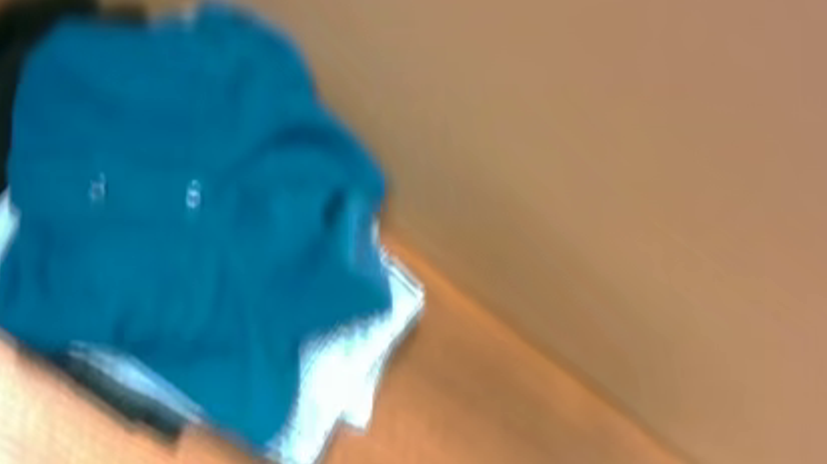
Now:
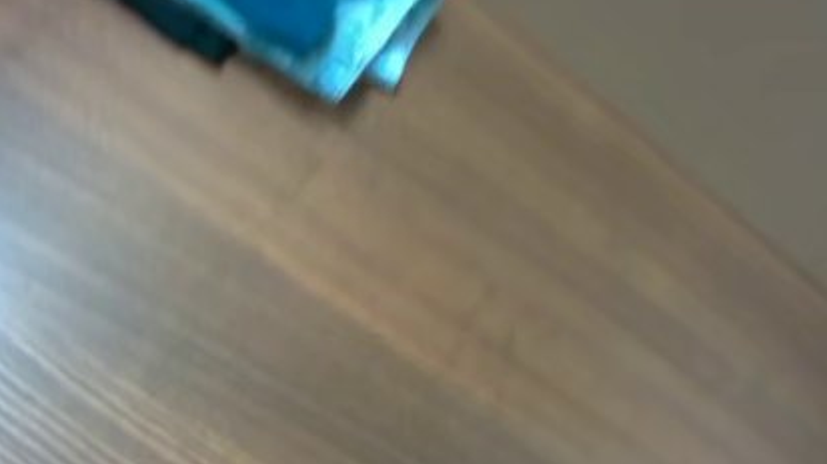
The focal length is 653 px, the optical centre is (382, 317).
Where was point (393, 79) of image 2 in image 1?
[362, 421]
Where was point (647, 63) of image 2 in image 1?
[627, 363]
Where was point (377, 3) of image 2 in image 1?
[345, 346]
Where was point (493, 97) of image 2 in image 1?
[467, 400]
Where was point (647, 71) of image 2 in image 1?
[627, 369]
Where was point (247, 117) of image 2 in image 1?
out of view
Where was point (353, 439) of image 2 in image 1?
out of view
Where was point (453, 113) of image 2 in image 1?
[423, 432]
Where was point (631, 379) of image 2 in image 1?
out of view
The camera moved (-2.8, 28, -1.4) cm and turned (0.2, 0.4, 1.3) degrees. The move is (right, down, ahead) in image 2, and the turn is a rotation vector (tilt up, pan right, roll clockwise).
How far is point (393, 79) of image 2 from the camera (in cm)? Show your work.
Same point in image 1: (362, 421)
Lens distortion: small
Corrected for the turn = (362, 421) rotated by (-0.2, -0.4, -1.3) degrees = (360, 424)
Shift in y = 424 - 79 = 345 px
Pixels from centre = 424 - 317 = 107 px
Depth = (focal length · move down - pixels from centre · move ahead) / shift = (653 · 28 - 107 · (-1.4)) / 345 = (18284 - (-149.8)) / 345 = 18433.8 / 345 = 53.4 cm
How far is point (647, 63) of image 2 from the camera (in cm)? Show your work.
Same point in image 1: (627, 363)
Lens distortion: small
Corrected for the turn = (627, 363) rotated by (-0.2, -0.4, -1.3) degrees = (623, 360)
Shift in y = 360 - 63 = 297 px
Pixels from centre = 360 - 317 = 43 px
Depth = (focal length · move down - pixels from centre · move ahead) / shift = (653 · 28 - 43 · (-1.4)) / 297 = (18284 - (-60.2)) / 297 = 18344.2 / 297 = 61.8 cm
